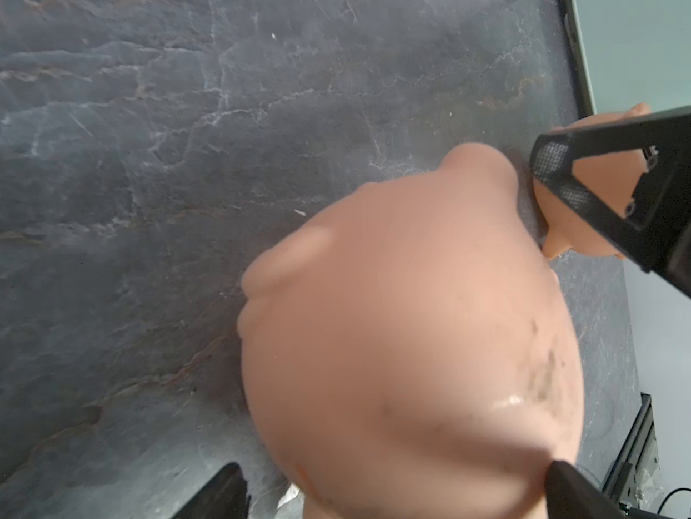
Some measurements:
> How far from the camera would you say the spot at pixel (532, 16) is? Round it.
around 15 inches
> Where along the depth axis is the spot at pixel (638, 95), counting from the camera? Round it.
around 16 inches
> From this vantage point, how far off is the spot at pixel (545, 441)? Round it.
around 3 inches
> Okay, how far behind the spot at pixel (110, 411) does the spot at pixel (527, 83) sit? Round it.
around 9 inches
